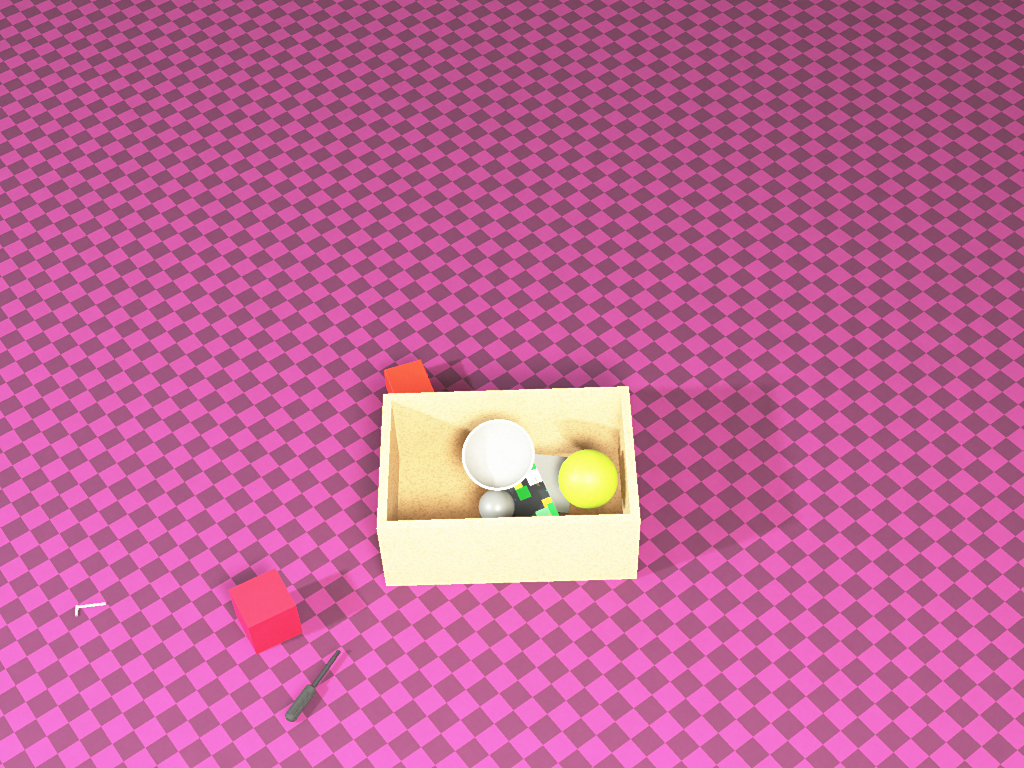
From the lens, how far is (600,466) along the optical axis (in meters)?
1.777

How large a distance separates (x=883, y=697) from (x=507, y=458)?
51.1 cm

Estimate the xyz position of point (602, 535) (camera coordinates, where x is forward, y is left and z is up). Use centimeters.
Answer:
(173.8, -10.4, -17.4)

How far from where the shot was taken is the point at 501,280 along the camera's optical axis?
213.5 cm

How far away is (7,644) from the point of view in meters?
1.774

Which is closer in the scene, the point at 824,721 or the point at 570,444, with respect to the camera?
the point at 824,721

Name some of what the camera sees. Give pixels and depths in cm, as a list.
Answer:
- cube [265,611]: 172.5 cm
- ball [496,504]: 177.3 cm

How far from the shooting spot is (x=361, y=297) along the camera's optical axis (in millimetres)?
2121

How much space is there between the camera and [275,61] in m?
2.469

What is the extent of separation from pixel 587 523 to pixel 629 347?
395 millimetres

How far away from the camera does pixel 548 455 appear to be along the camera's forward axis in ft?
6.056

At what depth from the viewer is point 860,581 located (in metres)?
1.798

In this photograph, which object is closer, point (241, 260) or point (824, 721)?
point (824, 721)

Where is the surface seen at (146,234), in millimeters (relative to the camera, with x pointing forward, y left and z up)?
(2215, 535, 219)

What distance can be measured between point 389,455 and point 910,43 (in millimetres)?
1213

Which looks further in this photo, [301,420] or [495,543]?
[301,420]

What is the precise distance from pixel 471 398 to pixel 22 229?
2.667 feet

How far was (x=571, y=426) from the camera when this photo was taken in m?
1.888
